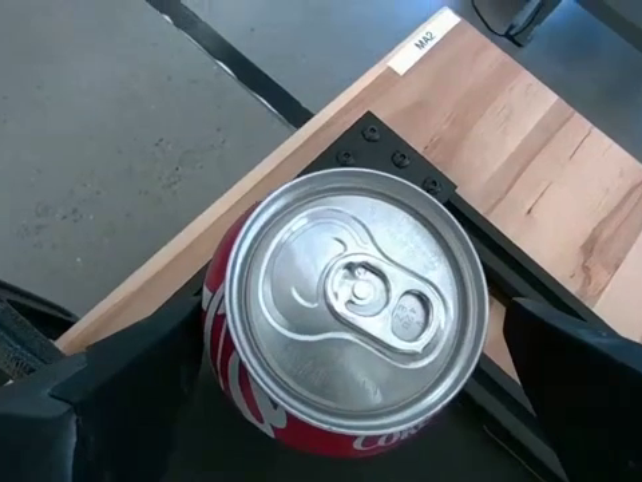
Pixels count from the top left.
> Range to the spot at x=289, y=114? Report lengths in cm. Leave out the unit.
121.1
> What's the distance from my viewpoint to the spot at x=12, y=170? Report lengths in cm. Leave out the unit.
104.7
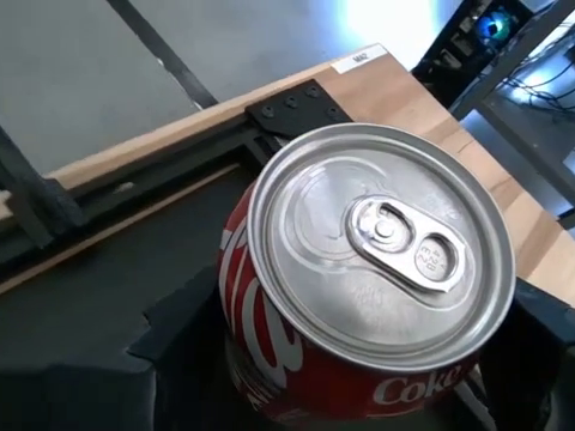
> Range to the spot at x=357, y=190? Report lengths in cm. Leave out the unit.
8.1
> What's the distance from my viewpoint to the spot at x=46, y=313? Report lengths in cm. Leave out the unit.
18.6
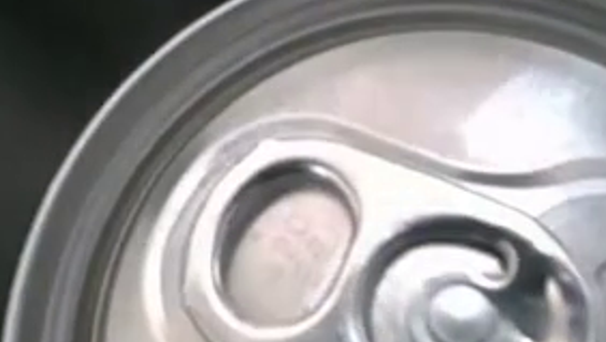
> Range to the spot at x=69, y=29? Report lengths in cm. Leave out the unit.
35.8
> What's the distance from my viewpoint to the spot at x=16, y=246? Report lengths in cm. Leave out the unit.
30.3
